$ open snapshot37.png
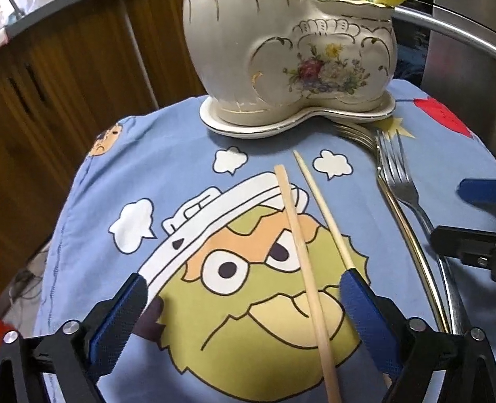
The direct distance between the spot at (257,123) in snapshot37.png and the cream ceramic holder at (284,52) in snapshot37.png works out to 6.2 cm.
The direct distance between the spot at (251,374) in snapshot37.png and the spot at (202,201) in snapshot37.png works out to 11.6 cm.
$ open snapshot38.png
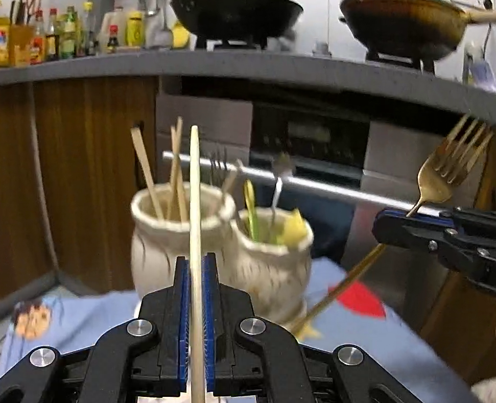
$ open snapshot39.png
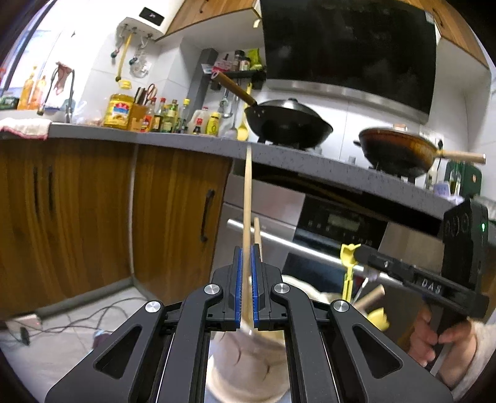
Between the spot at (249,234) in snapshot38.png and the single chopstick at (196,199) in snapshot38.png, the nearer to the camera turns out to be the single chopstick at (196,199) in snapshot38.png.
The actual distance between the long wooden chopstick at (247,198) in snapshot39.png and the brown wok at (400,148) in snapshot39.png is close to 54.0 cm.
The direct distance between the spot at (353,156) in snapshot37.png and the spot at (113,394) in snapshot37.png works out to 23.4 cm.
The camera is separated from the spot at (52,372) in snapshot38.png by 5.7 cm.
